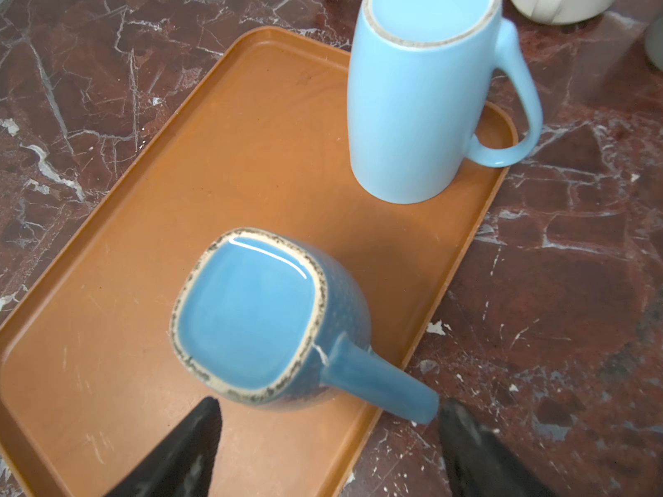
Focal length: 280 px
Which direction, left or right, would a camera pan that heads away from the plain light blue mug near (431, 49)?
left
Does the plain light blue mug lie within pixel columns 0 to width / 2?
no
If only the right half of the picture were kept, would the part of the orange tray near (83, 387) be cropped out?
yes
